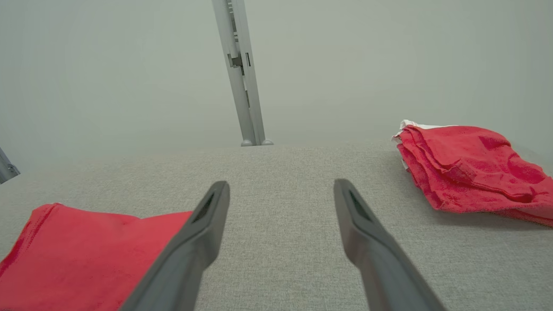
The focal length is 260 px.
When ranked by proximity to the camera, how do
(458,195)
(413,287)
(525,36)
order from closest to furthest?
(413,287) → (458,195) → (525,36)

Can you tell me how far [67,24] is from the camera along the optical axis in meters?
0.73

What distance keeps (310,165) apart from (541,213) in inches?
10.55

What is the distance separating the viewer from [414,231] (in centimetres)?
27.5

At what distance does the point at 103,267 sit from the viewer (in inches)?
9.18

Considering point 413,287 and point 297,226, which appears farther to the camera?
point 297,226

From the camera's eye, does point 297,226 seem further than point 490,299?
Yes

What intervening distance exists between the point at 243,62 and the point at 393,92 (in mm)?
416

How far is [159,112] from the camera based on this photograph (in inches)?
32.87

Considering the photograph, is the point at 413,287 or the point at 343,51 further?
the point at 343,51

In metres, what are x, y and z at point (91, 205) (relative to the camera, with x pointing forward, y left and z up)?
(0.388, 0.284, -0.076)

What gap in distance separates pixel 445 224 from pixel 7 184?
0.80m

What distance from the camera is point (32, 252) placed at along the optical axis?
25.5 centimetres

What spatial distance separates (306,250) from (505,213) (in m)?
0.21

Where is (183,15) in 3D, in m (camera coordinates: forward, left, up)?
(0.694, 0.246, 0.370)

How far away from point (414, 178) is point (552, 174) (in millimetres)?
209

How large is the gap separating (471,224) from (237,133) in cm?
67.5

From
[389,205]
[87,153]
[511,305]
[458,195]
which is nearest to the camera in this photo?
[511,305]

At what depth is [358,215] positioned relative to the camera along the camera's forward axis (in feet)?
0.29

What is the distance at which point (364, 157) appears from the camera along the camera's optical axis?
422 millimetres

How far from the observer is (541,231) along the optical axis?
260mm

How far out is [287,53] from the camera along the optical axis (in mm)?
702

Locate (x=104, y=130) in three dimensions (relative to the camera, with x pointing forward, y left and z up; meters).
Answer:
(0.888, 0.595, 0.088)
